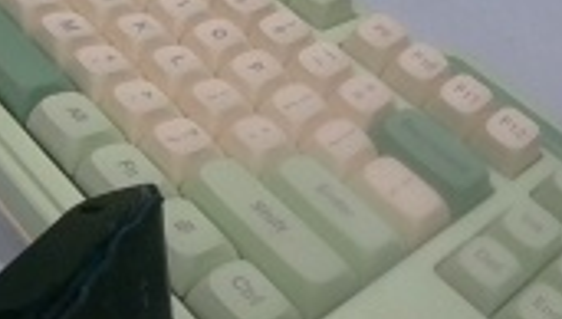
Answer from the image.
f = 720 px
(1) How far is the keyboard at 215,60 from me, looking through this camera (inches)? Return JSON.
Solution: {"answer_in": 9.0}
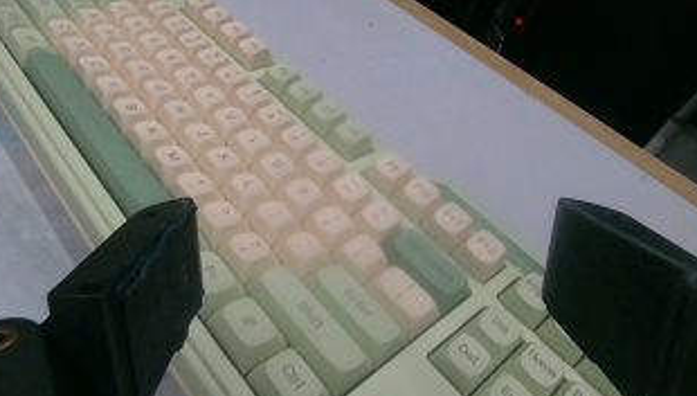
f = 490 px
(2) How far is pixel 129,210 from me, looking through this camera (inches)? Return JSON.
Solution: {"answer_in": 7.2}
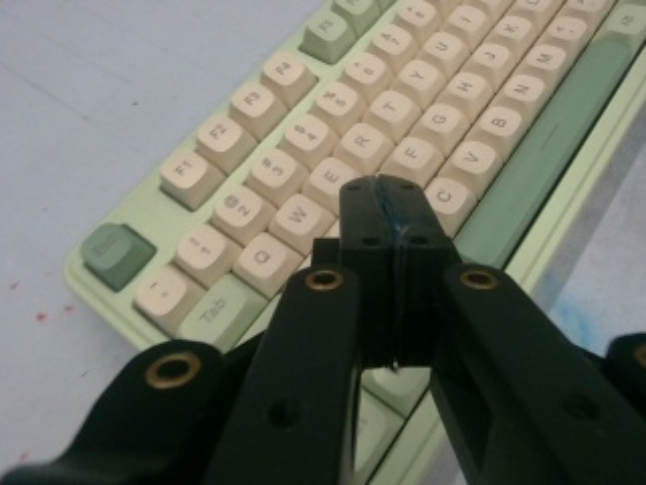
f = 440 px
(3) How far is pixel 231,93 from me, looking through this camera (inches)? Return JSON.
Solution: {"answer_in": 9.2}
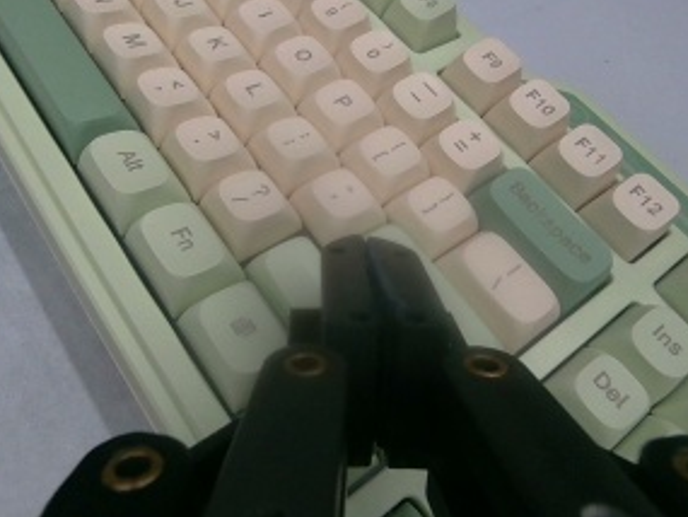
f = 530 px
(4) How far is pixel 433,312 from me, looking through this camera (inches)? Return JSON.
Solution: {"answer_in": 3.2}
